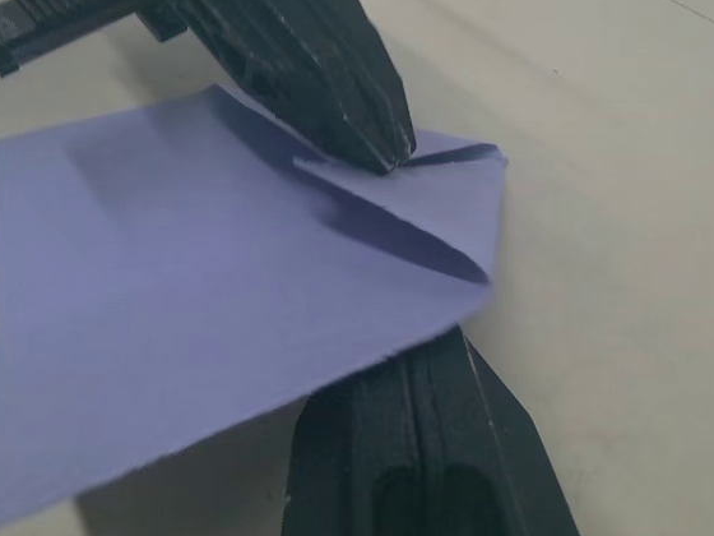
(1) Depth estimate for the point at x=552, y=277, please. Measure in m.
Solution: 0.116 m.
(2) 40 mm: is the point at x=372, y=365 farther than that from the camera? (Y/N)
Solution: Y
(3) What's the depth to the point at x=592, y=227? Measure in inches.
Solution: The depth is 5.0 in.
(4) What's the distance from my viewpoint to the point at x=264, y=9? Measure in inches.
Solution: Close to 4.1 in.
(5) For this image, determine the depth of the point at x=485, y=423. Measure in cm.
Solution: It's roughly 6.3 cm from the lens.
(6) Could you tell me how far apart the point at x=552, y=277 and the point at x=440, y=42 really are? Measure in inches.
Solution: Somewhere around 4.3 in.
